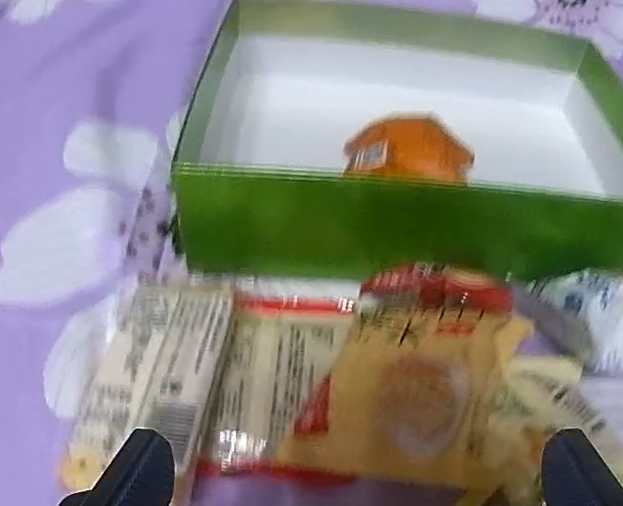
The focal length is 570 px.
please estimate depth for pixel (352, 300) 28.1cm
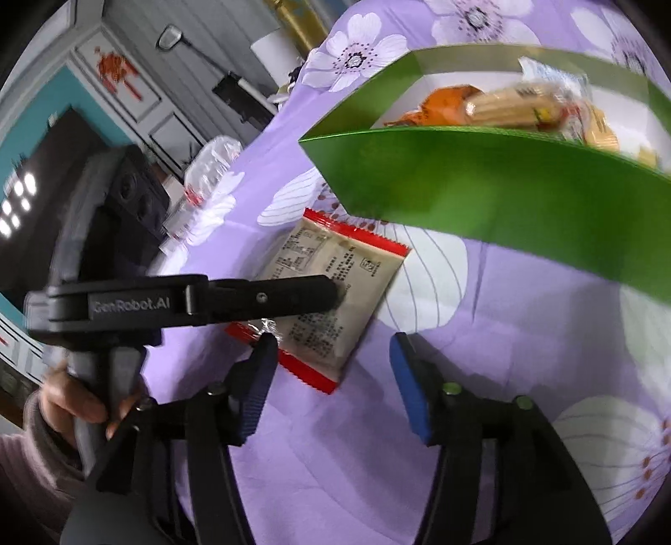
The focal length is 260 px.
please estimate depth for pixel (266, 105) 108.6cm
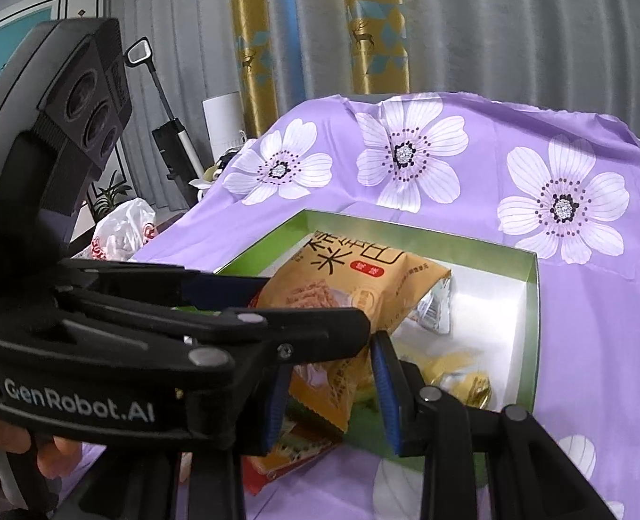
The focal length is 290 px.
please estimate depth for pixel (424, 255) 29.1cm
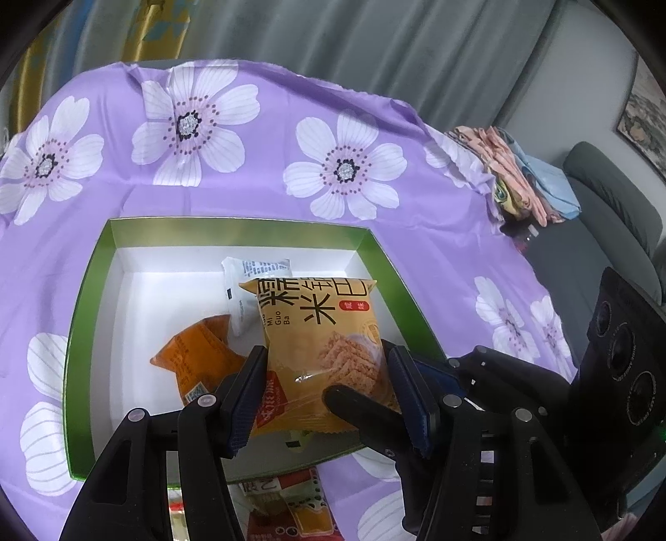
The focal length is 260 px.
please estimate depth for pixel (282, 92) 34.2cm
